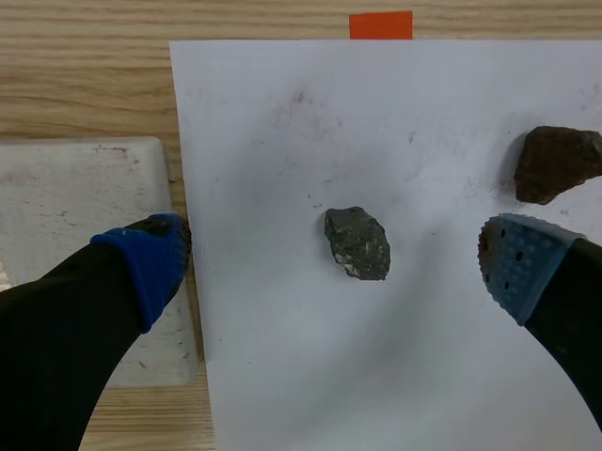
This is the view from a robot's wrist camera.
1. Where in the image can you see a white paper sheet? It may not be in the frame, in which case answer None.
x=395, y=376
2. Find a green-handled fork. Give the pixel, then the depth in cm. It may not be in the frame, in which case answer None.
None
